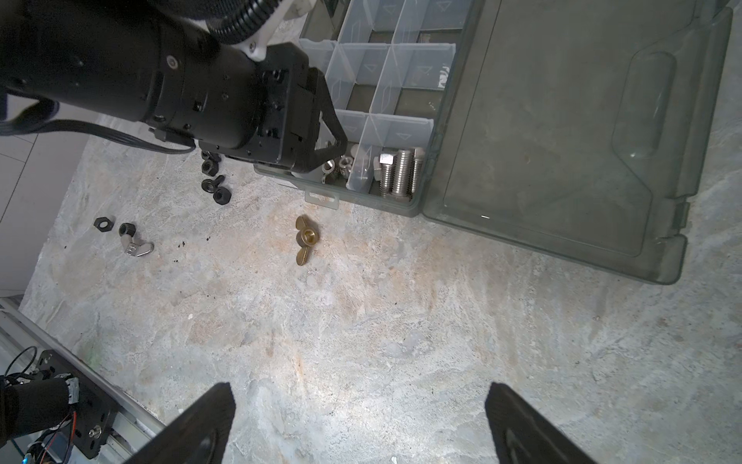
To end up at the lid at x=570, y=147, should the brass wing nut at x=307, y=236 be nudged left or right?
right
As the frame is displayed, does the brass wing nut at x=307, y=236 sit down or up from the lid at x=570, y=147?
down
